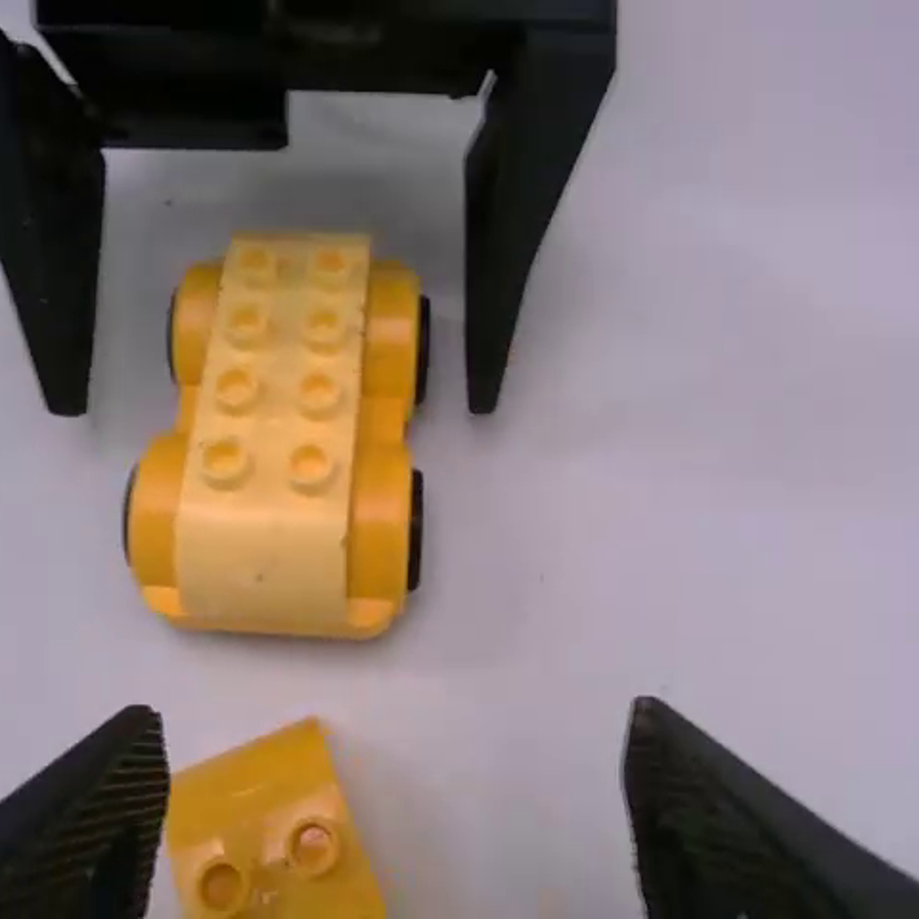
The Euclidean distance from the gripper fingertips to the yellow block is 2 in.
